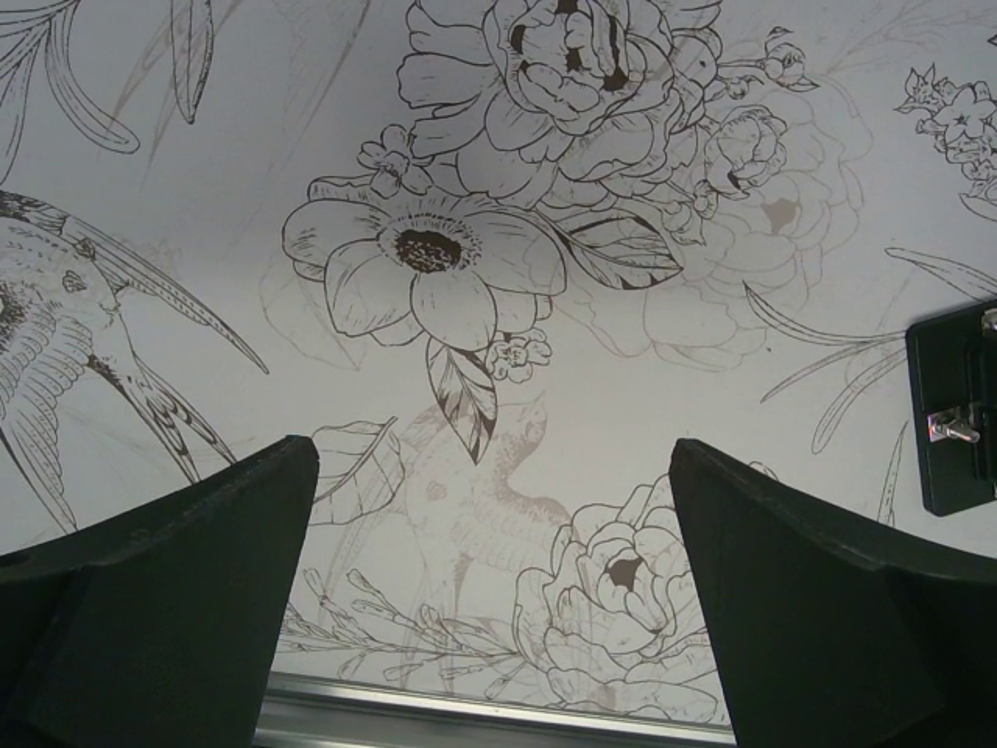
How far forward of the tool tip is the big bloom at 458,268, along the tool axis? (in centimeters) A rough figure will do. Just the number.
9

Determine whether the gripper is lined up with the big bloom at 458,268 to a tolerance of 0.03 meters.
Yes.

